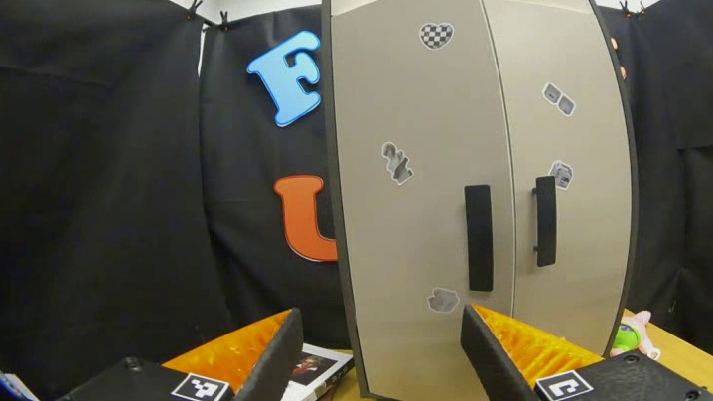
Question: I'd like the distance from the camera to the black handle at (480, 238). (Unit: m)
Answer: 0.362 m or so.

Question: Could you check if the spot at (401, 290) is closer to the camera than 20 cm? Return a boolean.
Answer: false

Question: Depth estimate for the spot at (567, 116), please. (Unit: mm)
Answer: Maybe 347 mm.

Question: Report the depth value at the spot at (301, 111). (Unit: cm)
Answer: Maybe 99.9 cm.

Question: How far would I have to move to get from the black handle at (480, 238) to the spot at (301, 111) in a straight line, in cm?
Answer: Best guess: 81.6 cm.

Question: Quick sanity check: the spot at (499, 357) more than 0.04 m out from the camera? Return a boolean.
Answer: true

